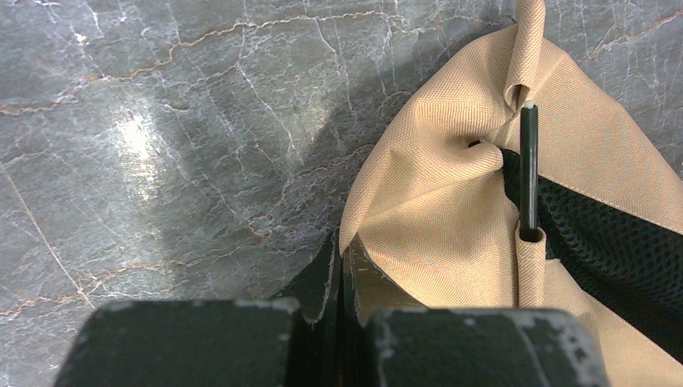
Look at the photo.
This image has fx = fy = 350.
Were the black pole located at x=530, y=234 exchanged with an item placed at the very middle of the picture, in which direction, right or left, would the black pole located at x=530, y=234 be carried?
left
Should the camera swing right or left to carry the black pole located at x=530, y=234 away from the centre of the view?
left
